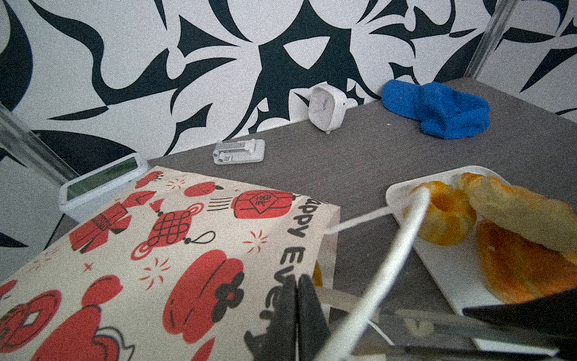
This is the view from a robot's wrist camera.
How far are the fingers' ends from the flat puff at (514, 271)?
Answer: Roughly 31.4cm.
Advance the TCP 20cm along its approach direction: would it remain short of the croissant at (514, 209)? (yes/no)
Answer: No.
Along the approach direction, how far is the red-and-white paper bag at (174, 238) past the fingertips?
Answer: Roughly 6.4cm.
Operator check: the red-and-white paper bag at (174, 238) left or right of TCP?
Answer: Left.
